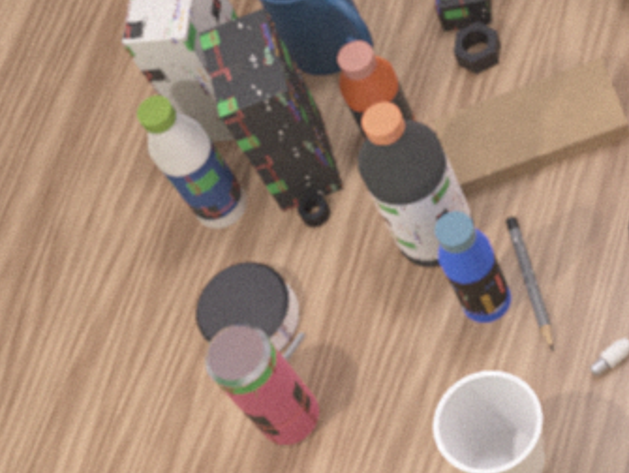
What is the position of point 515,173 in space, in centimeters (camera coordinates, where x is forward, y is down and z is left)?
(129.3, -5.5, -17.4)

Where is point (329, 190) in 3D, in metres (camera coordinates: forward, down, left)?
(1.343, -0.041, -0.014)

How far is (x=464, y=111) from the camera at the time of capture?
1.323 metres

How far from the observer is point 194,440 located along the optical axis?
1.271 m

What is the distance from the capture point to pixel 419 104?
136.7 centimetres

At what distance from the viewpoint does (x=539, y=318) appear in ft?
3.992

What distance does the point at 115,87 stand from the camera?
1.485 meters

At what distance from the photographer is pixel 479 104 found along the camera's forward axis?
4.337 ft

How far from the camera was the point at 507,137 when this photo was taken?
129.6 cm

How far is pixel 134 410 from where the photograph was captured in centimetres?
130.3

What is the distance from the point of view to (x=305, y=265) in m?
1.321

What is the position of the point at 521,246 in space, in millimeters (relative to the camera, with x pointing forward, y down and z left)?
(1253, 8, -174)
